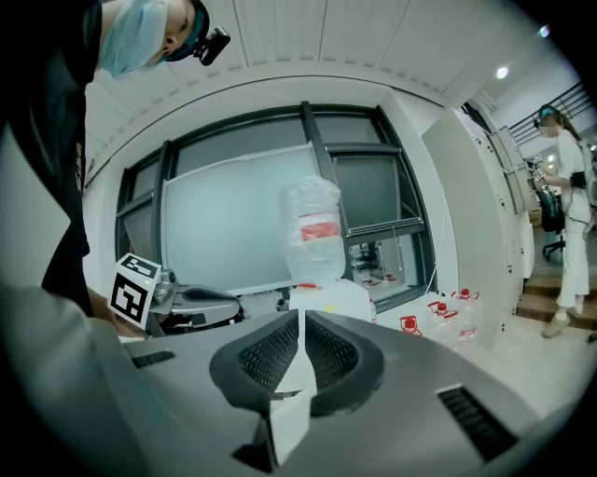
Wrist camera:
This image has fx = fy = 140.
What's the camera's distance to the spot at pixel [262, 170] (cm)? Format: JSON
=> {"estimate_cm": 124}
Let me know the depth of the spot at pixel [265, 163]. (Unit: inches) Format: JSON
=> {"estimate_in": 49}
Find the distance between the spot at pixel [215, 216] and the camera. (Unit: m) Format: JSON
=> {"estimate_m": 1.19}
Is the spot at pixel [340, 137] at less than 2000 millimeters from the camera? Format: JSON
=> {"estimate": true}
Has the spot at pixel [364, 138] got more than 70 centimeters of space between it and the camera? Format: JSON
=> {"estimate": true}
